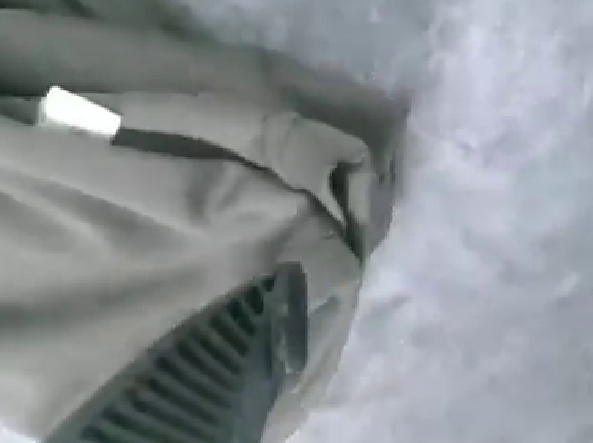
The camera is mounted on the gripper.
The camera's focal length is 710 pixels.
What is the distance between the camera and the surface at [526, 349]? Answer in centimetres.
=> The depth of the surface at [526, 349] is 23.0 centimetres.
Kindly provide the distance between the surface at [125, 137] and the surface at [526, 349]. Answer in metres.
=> The straight-line distance between the surface at [125, 137] and the surface at [526, 349] is 0.144 metres.
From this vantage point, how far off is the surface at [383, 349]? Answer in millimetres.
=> The surface at [383, 349] appears at a camera distance of 237 millimetres.
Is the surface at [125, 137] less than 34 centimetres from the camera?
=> yes
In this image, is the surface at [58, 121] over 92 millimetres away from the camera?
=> yes
